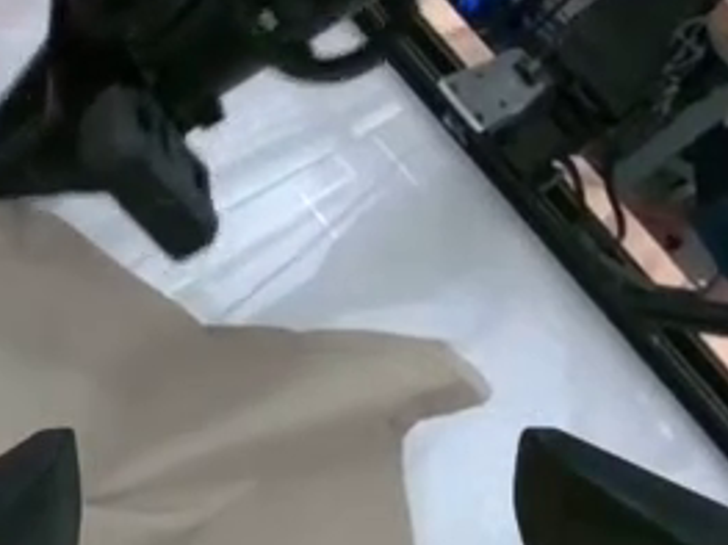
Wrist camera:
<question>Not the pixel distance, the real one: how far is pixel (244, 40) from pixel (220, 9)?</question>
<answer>1.4 centimeters</answer>
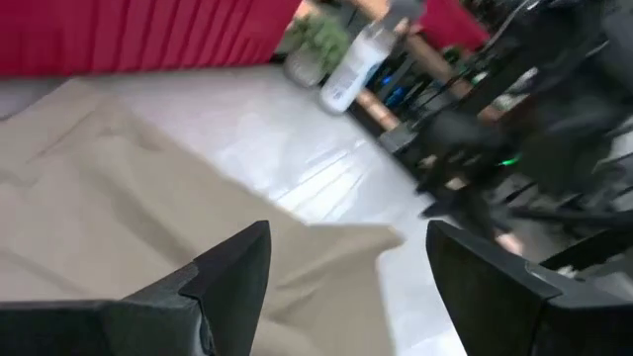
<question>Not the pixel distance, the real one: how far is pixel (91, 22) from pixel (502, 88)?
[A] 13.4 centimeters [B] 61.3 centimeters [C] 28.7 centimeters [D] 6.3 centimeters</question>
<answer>B</answer>
